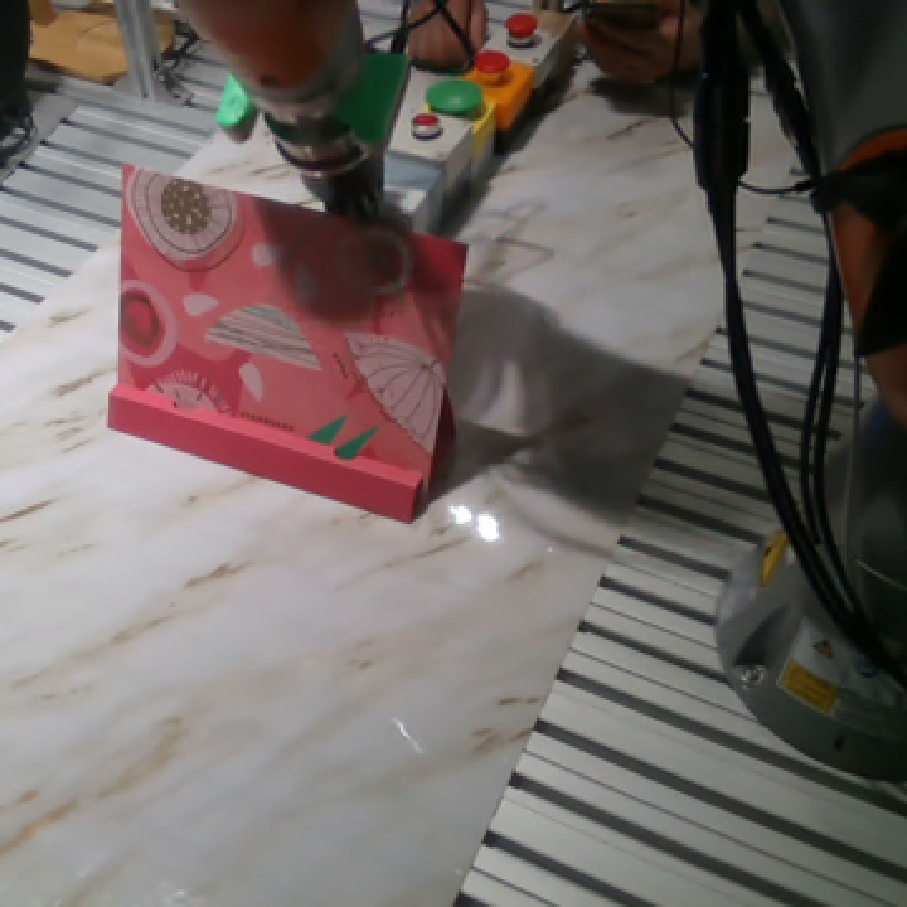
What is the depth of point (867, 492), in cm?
68.3
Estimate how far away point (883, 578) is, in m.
0.677
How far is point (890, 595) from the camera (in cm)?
68.0
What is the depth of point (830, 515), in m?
0.700
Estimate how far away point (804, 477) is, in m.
0.731
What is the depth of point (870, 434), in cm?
69.4
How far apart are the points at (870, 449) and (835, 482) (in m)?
0.028
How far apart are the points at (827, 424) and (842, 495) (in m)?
0.059
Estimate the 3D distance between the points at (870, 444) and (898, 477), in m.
0.027
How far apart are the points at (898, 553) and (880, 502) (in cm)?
3.1
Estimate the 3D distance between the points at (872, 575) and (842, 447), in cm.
8.0
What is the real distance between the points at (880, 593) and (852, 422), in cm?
10.5
